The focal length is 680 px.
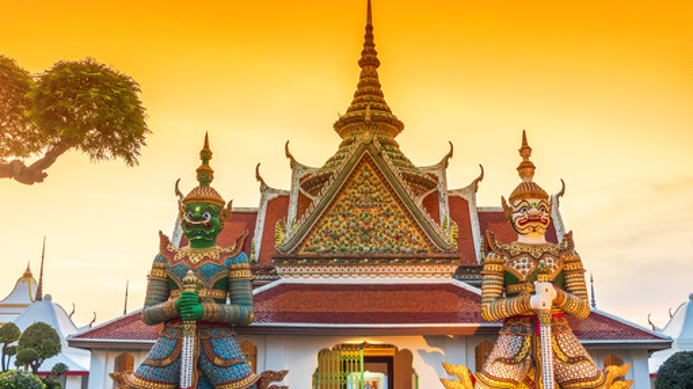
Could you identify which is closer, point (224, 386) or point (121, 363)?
point (224, 386)

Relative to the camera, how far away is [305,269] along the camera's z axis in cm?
1330

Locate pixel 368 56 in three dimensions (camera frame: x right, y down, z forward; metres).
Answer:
(0.59, -3.75, 18.54)

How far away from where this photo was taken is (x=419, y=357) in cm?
1184

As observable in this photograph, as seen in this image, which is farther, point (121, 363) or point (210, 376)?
point (121, 363)

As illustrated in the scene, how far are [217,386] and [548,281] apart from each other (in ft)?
16.2

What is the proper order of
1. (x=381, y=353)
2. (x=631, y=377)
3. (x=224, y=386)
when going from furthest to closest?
(x=381, y=353) → (x=631, y=377) → (x=224, y=386)

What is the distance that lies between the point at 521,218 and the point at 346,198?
464cm

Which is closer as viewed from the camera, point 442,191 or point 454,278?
point 454,278

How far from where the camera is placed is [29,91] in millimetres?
11474

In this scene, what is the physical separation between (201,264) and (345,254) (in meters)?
3.77

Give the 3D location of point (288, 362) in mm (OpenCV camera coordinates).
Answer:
(-1032, 2984, 11971)

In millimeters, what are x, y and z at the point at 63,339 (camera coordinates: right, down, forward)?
(-8927, 4582, 21471)

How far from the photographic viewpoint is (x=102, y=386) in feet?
45.2

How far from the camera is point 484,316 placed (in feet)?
31.6

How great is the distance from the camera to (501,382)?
920 cm

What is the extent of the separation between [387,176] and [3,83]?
280 inches

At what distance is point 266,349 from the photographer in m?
12.1

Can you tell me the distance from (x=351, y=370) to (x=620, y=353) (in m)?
5.36

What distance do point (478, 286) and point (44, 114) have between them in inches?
345

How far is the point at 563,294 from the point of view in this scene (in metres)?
9.20

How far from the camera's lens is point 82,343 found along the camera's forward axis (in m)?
13.4

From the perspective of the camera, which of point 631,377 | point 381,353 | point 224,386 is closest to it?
point 224,386
